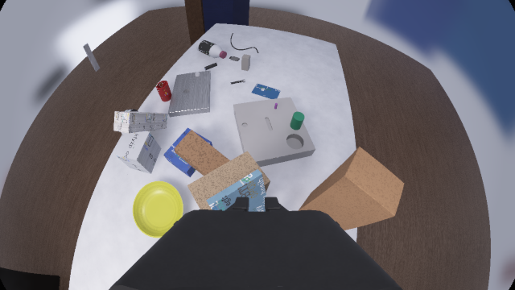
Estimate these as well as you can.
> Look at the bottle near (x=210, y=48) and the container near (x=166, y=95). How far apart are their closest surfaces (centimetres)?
~23.2 centimetres
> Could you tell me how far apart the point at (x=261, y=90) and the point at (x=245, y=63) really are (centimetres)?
~13.2 centimetres
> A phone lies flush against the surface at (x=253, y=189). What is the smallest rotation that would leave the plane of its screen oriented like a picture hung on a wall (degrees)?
~21°
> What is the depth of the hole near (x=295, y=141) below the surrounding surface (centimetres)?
~1.9 centimetres
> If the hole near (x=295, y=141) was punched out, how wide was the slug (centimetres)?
~4.6 centimetres
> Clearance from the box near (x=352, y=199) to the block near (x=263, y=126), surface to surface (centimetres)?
~9.4 centimetres
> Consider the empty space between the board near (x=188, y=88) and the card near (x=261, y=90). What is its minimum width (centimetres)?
~13.5 centimetres
